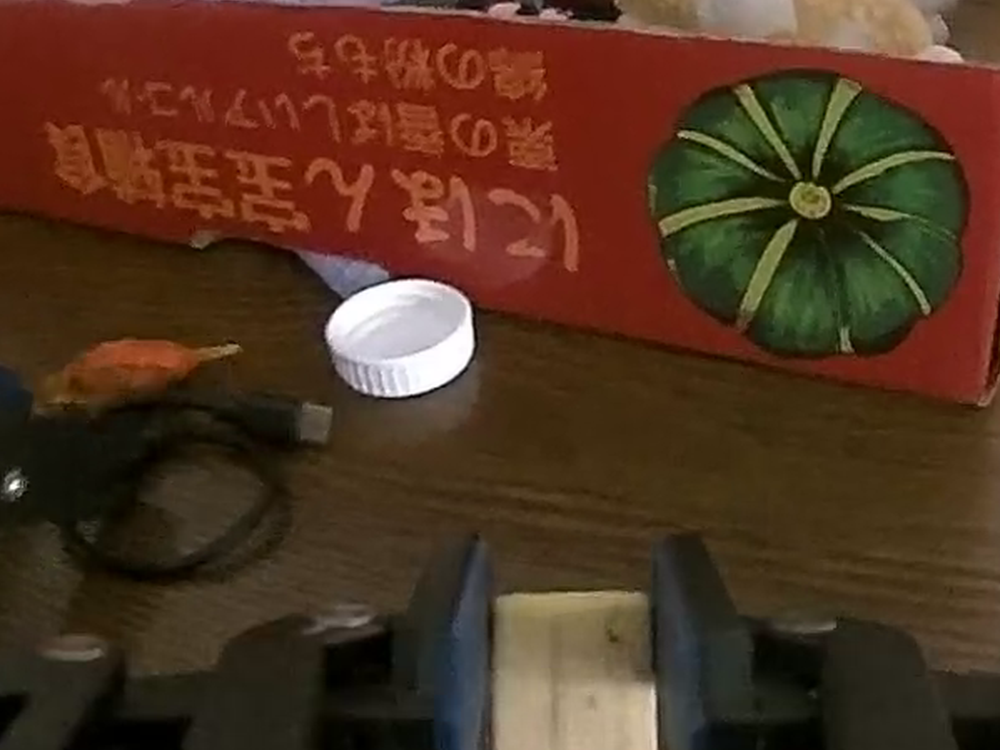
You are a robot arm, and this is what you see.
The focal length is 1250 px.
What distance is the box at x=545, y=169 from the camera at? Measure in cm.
24.5 cm.

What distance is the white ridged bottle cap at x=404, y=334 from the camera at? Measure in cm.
25.7 cm.

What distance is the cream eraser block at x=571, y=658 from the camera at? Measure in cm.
13.0 cm.

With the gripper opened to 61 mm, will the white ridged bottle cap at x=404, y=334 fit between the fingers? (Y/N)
Y

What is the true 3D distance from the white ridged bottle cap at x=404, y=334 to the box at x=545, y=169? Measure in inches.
Around 1.8 in, point to point.

